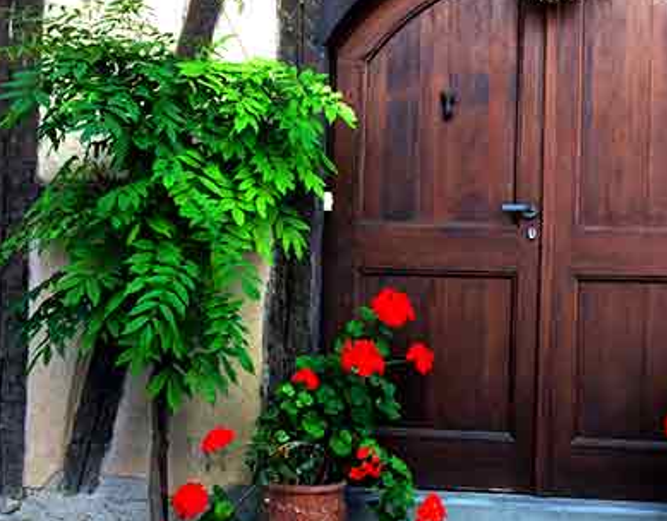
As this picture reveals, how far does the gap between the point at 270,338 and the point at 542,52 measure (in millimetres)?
1419

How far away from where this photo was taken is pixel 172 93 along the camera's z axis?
129 inches

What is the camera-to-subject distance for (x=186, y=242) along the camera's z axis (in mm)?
3349

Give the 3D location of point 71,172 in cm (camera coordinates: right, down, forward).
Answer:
(-95, -32, 374)

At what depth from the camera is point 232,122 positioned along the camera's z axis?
3.38m

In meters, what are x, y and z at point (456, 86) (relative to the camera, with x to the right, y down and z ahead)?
(0.45, -0.64, 3.70)

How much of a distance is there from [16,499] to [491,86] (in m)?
2.33

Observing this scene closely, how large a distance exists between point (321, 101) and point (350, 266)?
73cm

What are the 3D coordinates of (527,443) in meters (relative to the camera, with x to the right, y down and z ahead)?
(0.69, 0.65, 3.59)

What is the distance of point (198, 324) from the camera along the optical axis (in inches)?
133

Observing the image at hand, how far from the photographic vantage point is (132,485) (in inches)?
148

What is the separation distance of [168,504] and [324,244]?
43.1 inches

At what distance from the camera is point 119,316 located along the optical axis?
3.26m

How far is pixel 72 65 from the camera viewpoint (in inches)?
127

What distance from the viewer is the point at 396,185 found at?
12.2 feet

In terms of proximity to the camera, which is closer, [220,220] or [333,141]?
[220,220]

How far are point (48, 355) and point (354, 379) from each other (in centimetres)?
103

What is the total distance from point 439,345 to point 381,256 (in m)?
0.39

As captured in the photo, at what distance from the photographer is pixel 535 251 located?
141 inches
